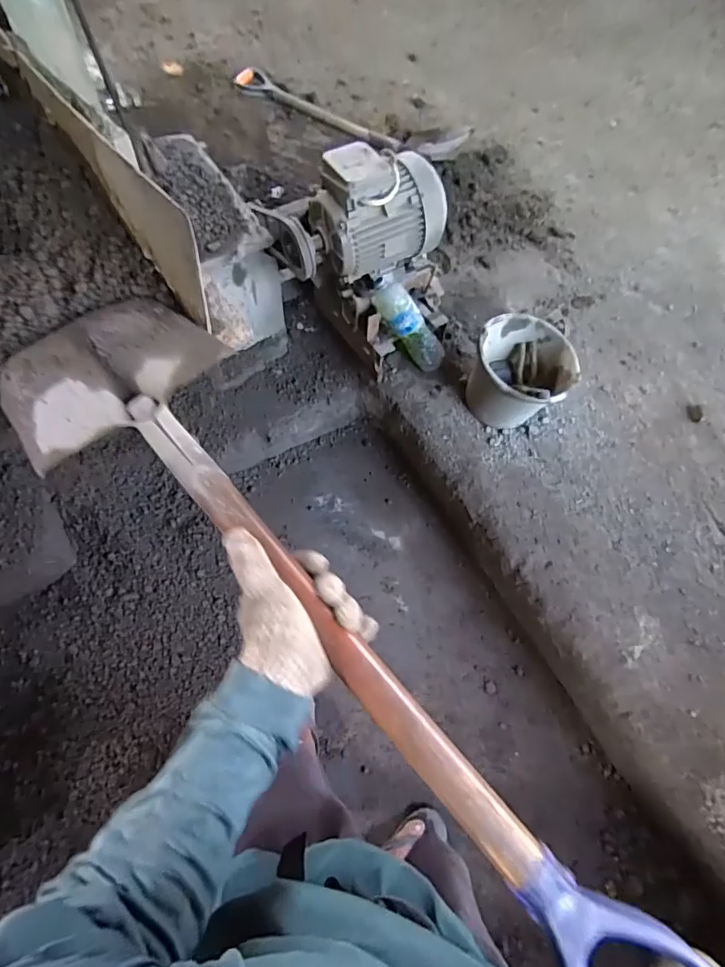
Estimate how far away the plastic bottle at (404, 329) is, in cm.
131.0
